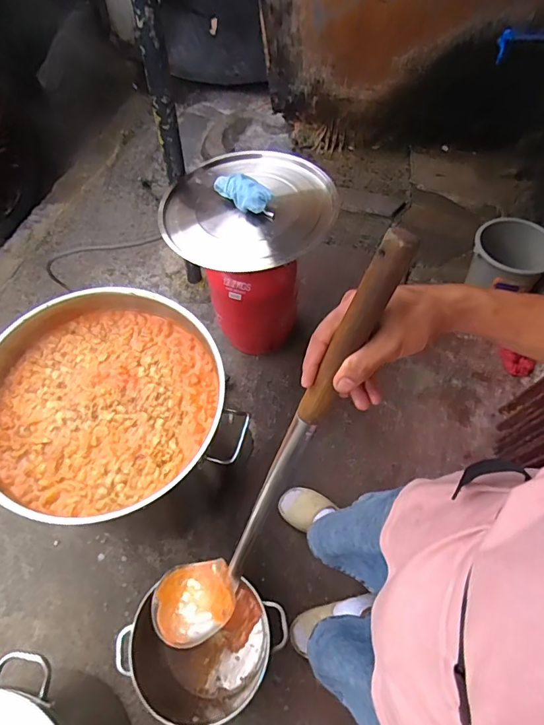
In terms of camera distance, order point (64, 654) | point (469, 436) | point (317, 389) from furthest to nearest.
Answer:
point (469, 436), point (64, 654), point (317, 389)

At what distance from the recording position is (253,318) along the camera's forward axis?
1414mm

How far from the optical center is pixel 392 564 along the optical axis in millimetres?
550

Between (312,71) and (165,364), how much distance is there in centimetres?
170.7

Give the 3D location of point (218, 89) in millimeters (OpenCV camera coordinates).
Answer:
(-302, -1532, 2526)

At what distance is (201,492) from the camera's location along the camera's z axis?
139.0 cm

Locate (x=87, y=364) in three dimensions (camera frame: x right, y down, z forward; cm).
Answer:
(-41.4, 0.5, 101.0)

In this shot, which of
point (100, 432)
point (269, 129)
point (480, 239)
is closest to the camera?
point (100, 432)

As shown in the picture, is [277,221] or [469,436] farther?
[469,436]

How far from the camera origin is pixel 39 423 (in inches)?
37.12

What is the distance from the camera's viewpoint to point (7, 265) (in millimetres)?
1959

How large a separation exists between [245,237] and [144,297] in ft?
1.245

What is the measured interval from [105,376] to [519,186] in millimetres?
2034

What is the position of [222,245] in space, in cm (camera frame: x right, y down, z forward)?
(-13.3, -31.0, 119.9)

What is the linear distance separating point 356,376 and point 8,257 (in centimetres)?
205.8

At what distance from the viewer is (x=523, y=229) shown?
1664mm

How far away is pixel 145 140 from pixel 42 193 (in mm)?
618

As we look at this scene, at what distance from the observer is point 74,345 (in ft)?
3.382

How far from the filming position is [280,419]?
152.3 cm

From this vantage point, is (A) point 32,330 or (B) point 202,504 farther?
(B) point 202,504

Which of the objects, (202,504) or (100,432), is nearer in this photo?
(100,432)

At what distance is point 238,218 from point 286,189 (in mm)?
172

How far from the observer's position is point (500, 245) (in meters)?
1.603
